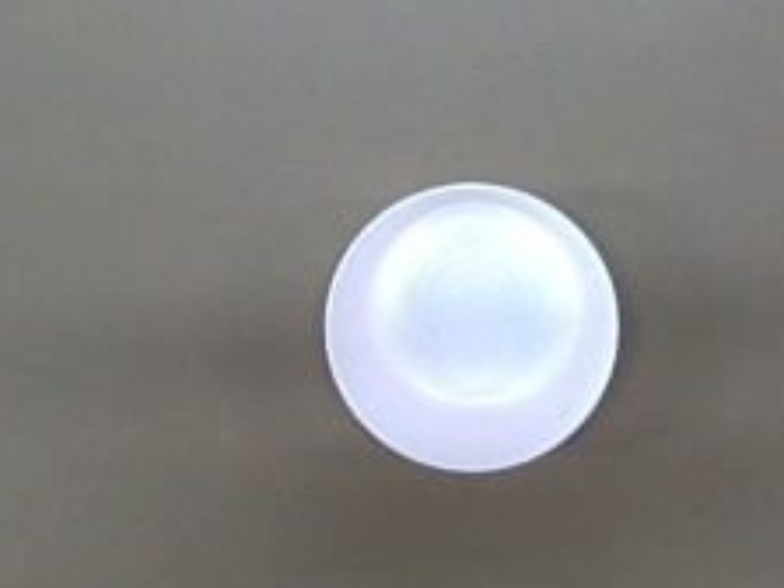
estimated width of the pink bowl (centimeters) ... 12
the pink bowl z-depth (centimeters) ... 59
